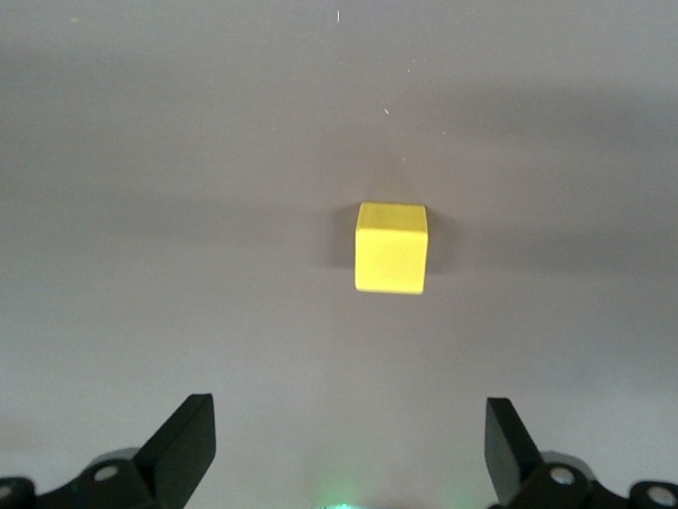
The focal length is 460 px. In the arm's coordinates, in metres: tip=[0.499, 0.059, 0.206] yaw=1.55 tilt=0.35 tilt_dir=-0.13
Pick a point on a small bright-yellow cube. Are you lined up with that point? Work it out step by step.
Small bright-yellow cube: pixel (389, 249)
Where the gripper would land: (377, 195)
Error right in the picture ≈ 0.009 m
Error up in the picture ≈ -0.019 m
Picture right, in the arm's axes = (cos(yaw), sin(yaw)) = (cos(1.55), sin(1.55)) = (0.021, 1.000)
Picture up, in the arm's axes = (-sin(yaw), cos(yaw)) = (-1.000, 0.021)
Move = error right * picture right + error up * picture up = 0.009 * (0.021, 1.000) + (-0.019) * (-1.000, 0.021) = (0.019, 0.009) m
Goal = tip + move = (0.499, 0.059) + (0.019, 0.009) = (0.518, 0.068) m
Length of the move = sqrt(0.019^2 + 0.009^2) = 0.021 m
Lined up (within 0.02 m)? 0.021 >= 0.02, so no
